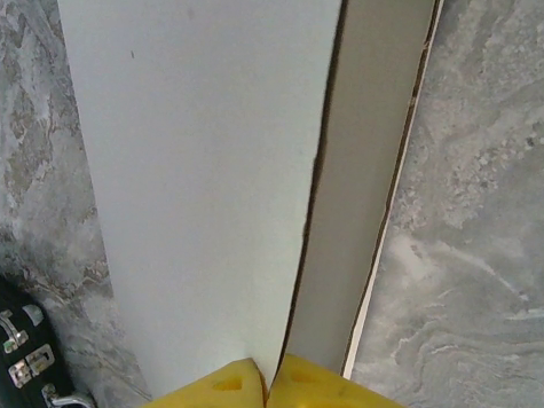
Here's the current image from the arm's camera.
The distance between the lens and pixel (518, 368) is 15 cm.
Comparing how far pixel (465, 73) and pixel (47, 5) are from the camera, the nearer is pixel (465, 73).
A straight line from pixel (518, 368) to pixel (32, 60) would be 28 cm long.
